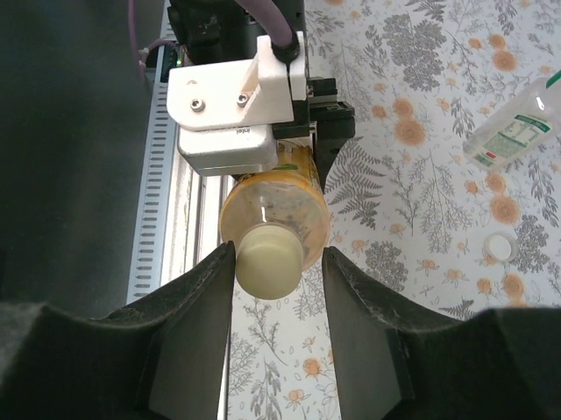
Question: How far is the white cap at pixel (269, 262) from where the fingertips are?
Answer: 0.6 cm.

